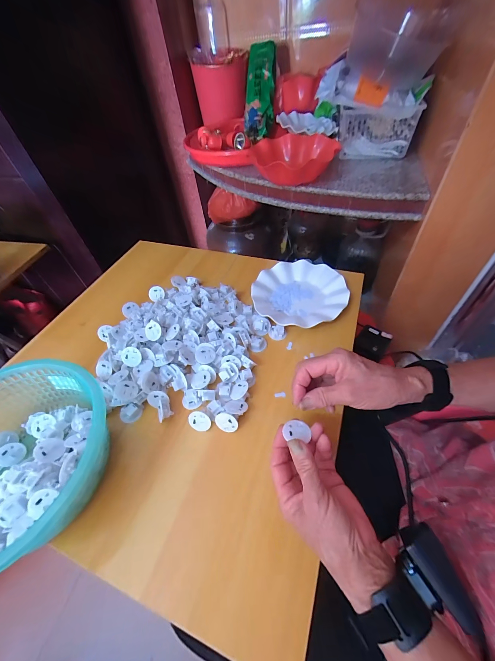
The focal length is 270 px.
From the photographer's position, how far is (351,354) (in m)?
0.301

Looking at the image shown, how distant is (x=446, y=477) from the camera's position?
0.337 meters

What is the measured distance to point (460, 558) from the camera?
25.7cm

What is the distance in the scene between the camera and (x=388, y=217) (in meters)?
0.653

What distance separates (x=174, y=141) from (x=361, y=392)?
1072mm

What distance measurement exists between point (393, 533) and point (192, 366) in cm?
36.2

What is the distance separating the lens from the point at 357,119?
678mm

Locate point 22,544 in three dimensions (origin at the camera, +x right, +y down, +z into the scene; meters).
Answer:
(-0.207, 0.197, 0.245)

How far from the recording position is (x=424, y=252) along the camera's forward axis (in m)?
0.632

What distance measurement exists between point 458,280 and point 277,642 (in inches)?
31.51

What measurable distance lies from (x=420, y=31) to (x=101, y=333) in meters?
1.001

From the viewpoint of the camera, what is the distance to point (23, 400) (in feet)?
1.309

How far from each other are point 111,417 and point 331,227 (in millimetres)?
1116

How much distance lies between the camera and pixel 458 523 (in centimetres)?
28.1

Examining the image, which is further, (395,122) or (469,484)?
(395,122)

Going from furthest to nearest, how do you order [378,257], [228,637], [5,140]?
[378,257] → [5,140] → [228,637]

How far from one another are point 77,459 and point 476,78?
3.628ft

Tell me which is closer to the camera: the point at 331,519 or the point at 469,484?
the point at 331,519

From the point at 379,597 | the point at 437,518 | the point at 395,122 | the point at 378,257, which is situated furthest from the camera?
the point at 378,257

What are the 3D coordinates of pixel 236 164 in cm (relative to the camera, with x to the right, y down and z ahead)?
(-3.3, -49.4, 79.4)

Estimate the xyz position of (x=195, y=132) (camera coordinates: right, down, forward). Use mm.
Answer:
(-172, -662, 889)

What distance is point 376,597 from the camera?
22.3 centimetres

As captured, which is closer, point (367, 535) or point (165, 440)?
point (367, 535)
